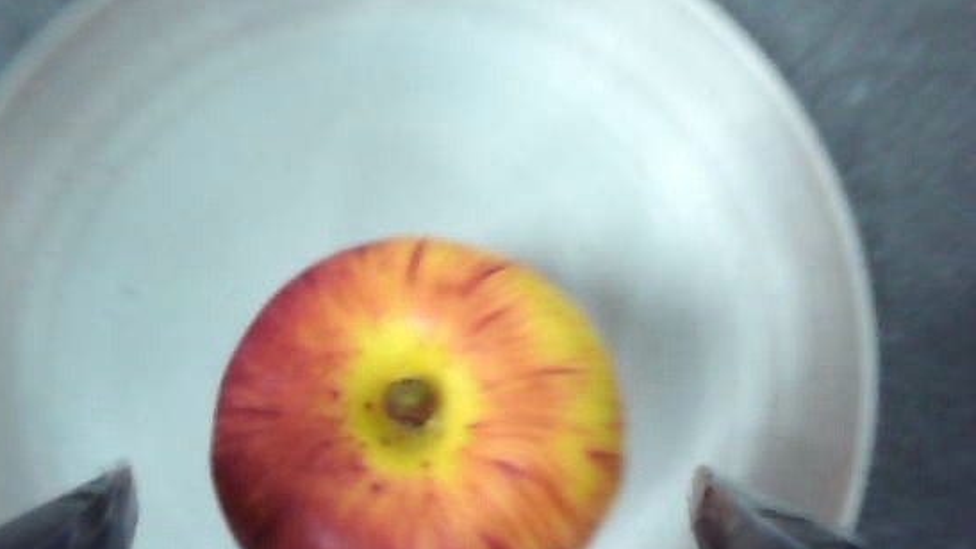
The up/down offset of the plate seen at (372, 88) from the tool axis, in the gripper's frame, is 5.7 cm up.
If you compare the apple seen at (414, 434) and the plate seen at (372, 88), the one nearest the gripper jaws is the apple.
